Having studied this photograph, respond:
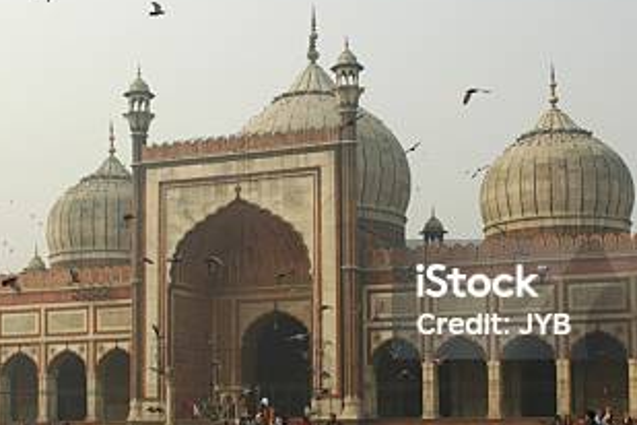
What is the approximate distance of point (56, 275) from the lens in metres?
51.6

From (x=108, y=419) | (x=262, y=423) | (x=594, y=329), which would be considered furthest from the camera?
(x=108, y=419)

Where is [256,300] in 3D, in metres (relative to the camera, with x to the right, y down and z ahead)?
(-2.18, 3.08, 49.64)

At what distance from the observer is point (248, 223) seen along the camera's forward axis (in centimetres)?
4969

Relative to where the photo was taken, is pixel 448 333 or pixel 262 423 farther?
pixel 448 333

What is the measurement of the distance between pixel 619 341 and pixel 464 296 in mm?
4949

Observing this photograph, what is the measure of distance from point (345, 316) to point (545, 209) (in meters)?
9.33

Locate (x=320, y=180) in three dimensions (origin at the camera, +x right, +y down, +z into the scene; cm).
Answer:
(6, -105, 4608)

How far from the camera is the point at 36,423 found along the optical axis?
2003 inches

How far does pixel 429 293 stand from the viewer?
147ft

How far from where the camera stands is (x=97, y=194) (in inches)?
2302

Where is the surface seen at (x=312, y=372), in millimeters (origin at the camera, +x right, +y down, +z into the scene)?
(-208, 5204, 46119)

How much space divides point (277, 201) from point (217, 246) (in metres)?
4.44

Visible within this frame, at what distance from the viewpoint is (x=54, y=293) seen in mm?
51614

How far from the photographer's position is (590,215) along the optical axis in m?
49.5

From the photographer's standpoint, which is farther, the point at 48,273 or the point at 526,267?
the point at 48,273

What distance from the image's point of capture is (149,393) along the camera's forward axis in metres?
47.2

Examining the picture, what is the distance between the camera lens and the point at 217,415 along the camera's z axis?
1740 inches

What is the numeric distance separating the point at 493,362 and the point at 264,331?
1012 cm

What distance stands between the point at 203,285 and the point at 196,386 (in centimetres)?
355

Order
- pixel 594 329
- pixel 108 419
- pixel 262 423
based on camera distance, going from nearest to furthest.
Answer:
pixel 262 423 < pixel 594 329 < pixel 108 419

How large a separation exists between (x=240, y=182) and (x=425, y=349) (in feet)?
28.4
